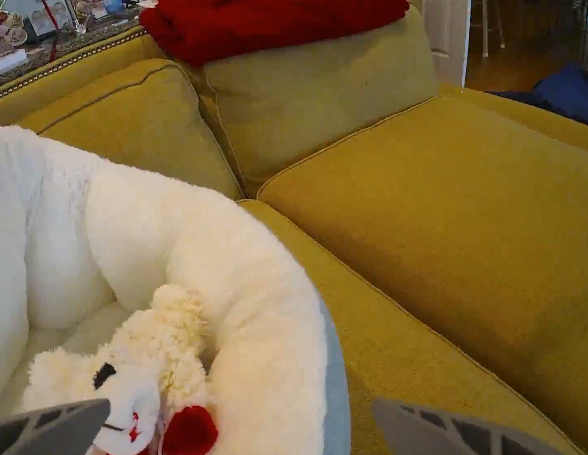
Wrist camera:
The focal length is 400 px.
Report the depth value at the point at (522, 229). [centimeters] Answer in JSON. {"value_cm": 58.0}
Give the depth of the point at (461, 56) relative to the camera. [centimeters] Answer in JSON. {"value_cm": 258.8}
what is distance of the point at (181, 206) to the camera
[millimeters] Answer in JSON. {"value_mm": 342}
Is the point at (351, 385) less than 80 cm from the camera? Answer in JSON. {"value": true}
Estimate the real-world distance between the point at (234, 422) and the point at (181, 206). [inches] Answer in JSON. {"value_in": 7.8}
